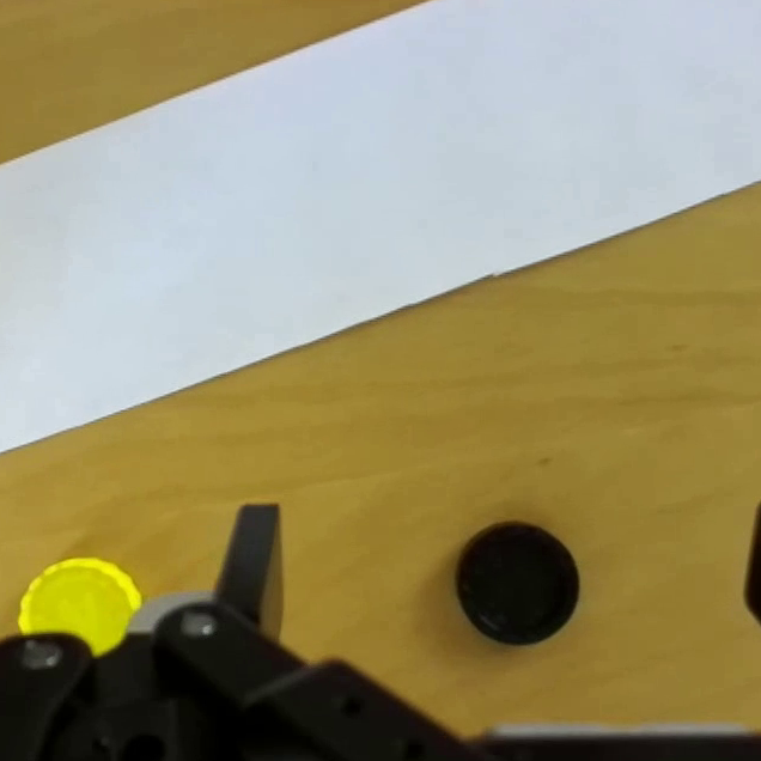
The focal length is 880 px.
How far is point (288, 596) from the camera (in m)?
0.235
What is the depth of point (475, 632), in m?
0.233
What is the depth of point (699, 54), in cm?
23.0
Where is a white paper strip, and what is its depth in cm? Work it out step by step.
Position in the image: (256, 229)
Endpoints: (269, 63), (361, 322)
Size in pixels = √((361 − 269)² + (322 − 63)²) = 275 px
Real size ≈ 7.4 cm
Distance = focal length × real size ÷ size in pixels = 880 × 7.4 ÷ 275 = 23.7 cm
